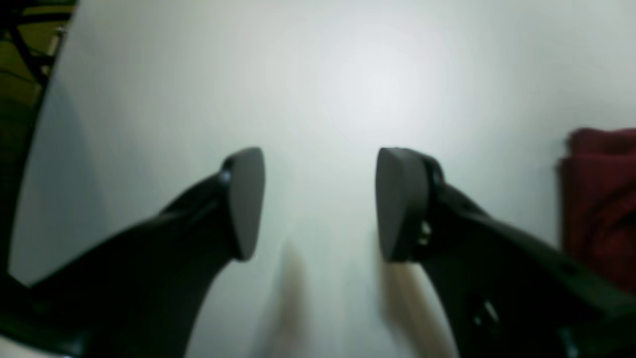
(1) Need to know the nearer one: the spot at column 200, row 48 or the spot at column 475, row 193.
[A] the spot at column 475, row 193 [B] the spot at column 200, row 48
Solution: A
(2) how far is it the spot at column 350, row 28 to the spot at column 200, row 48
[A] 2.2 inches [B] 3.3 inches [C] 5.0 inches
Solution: C
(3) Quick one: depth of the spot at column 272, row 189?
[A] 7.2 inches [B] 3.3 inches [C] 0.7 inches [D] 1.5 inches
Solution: A
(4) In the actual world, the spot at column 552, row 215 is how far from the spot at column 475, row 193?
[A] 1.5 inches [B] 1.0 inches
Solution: A
